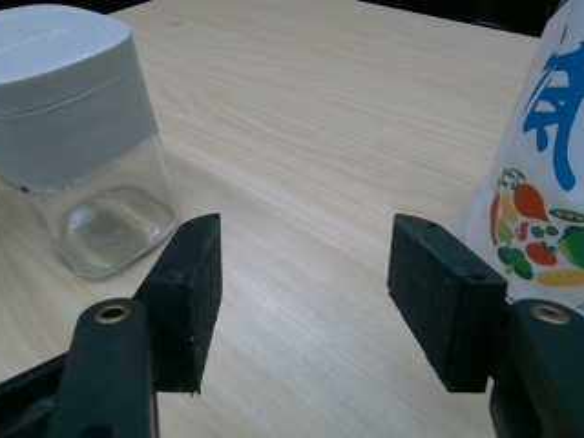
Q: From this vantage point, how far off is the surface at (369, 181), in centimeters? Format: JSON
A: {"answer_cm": 27}
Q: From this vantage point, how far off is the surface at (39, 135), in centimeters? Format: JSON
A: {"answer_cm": 15}
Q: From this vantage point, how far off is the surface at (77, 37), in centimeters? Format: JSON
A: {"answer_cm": 16}
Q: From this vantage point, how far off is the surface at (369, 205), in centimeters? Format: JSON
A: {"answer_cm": 26}
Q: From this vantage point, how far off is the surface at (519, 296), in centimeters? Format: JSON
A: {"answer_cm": 17}
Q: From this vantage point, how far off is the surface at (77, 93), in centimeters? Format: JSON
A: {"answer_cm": 15}
